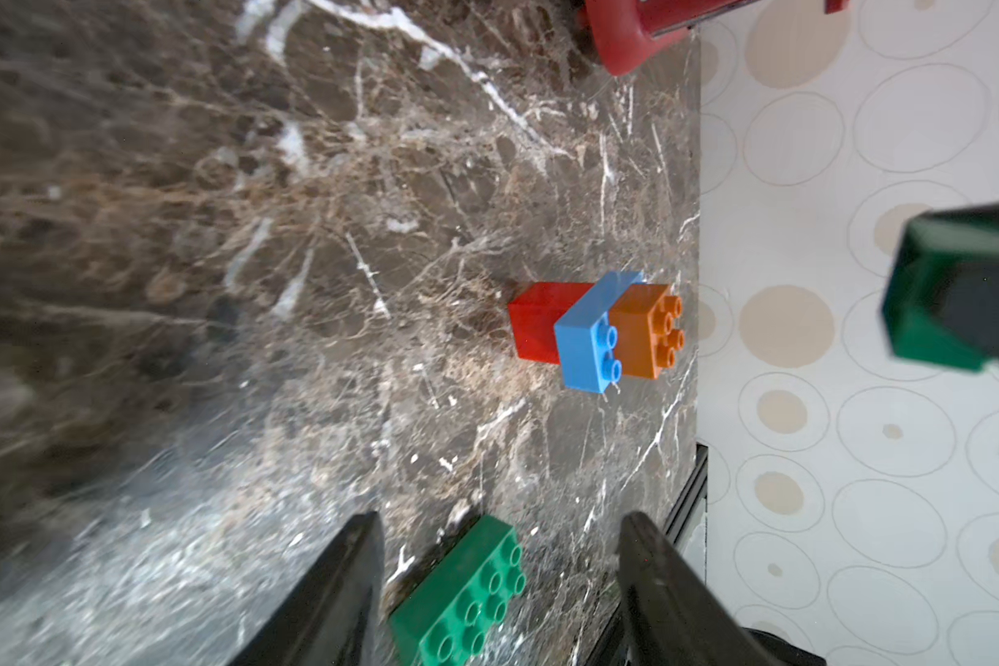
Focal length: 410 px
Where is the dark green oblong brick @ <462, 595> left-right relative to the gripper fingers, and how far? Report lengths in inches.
left 0.6 inches
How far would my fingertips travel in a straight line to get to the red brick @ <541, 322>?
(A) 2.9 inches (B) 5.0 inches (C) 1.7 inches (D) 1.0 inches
B
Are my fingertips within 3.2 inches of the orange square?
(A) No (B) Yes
A
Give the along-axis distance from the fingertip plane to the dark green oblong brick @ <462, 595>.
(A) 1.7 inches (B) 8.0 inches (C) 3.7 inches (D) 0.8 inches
A
